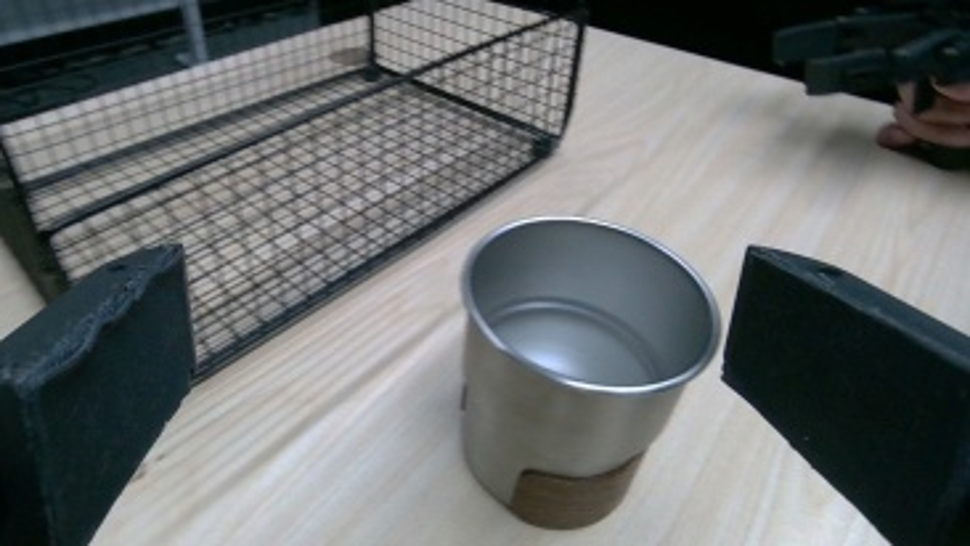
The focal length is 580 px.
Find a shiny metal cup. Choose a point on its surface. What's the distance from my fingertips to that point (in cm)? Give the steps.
Where the fingertips would meet: pixel (457, 266), depth ≈ 11.4 cm
Shiny metal cup: pixel (592, 316), depth ≈ 22.9 cm
Forward = object depth - fingertip depth = 22.9 - 11.4 = 11.5 cm
Right of the fingertips ≈ 6.4 cm
Down from the fingertips ≈ 2.8 cm
Distance = √(forward² + right² + down²) = √(11.5² + 6.4² + 2.8²) = 13.5 cm
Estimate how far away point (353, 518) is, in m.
0.205
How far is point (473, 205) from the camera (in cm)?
35.8
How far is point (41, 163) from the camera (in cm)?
39.7
